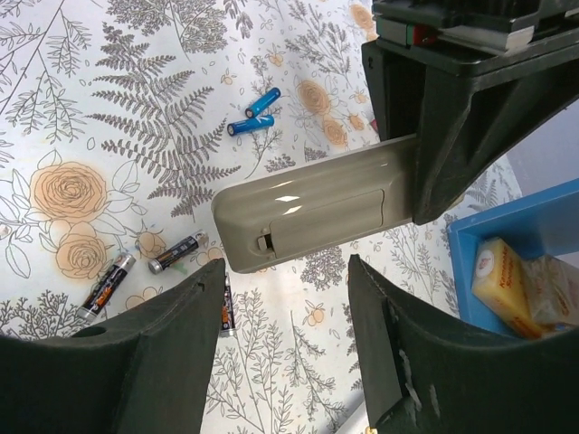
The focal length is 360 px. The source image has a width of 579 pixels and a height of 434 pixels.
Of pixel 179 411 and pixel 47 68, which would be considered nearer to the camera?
pixel 179 411

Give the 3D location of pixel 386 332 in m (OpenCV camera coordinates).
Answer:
(0.025, 0.028, 0.090)

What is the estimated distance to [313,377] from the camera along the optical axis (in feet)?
0.858

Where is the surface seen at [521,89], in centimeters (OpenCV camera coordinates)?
(8.6, -4.9, 13.0)

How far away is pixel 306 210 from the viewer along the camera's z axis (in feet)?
0.513

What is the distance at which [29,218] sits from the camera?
0.656 feet

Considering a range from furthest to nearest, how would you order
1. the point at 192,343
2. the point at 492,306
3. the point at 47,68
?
the point at 492,306 > the point at 47,68 > the point at 192,343

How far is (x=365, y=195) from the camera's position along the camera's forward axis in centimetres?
16.2

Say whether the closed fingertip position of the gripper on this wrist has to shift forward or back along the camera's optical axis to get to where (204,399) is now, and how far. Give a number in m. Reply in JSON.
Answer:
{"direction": "back", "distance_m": 0.035}

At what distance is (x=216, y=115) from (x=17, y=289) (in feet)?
0.593

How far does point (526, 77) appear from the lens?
0.126 m

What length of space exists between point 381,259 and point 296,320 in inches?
4.42

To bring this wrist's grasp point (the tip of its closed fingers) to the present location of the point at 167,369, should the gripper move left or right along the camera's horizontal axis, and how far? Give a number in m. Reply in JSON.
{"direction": "left", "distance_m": 0.026}

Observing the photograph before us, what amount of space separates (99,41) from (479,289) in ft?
1.333

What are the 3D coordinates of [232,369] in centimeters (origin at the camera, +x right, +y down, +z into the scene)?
(-3.8, 9.8, 23.3)

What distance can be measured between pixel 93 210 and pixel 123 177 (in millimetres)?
29

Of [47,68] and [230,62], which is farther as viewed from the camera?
[230,62]

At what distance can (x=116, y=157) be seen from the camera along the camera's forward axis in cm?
23.6

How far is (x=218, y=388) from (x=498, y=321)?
0.313 m

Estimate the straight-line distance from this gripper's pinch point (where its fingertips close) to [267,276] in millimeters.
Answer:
122

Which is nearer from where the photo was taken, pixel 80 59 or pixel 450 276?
pixel 80 59

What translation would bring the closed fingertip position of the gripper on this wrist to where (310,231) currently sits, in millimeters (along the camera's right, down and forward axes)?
(11, -15, 14)

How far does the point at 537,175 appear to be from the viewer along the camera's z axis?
1.803 ft

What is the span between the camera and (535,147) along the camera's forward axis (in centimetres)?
54.9

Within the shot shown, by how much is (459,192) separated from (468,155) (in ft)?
0.065

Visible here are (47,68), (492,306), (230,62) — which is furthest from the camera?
(492,306)

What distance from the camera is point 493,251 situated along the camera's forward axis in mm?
379
